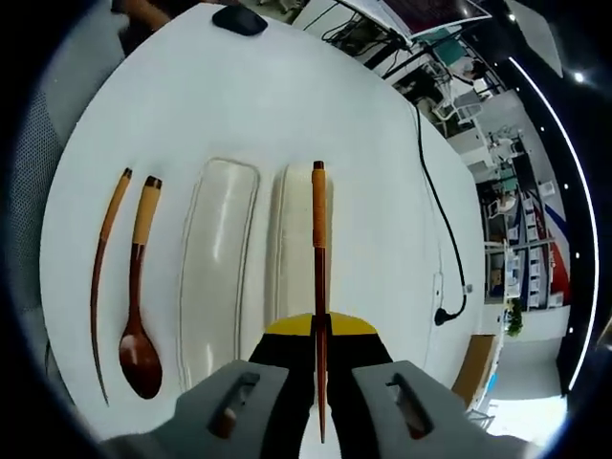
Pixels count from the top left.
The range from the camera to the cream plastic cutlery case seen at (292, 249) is 17.2 cm.
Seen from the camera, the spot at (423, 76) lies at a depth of 147.8 cm.
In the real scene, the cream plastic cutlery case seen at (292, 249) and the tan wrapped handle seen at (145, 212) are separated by 12.9 cm, point to point.
